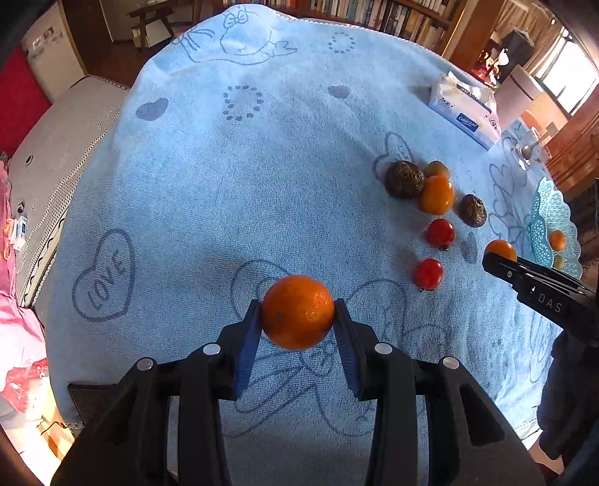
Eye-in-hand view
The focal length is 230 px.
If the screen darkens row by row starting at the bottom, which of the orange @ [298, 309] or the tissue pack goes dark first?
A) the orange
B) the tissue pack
A)
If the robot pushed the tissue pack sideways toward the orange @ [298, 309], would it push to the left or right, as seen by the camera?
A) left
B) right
A)
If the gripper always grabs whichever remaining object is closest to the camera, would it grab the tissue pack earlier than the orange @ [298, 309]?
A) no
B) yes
A)
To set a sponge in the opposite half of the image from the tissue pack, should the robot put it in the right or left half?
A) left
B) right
A)
